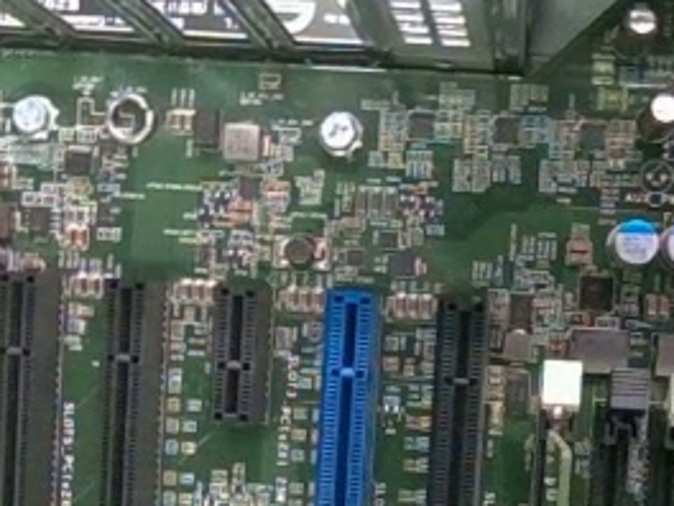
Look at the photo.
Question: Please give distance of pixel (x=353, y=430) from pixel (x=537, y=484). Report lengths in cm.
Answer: Just about 3.6 cm.

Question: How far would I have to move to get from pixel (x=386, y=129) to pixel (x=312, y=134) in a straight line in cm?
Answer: About 1.4 cm, straight-line.

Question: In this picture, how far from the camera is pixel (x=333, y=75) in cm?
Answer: Close to 19.6 cm.

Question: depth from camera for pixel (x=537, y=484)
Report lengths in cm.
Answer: Estimated at 18.1 cm.

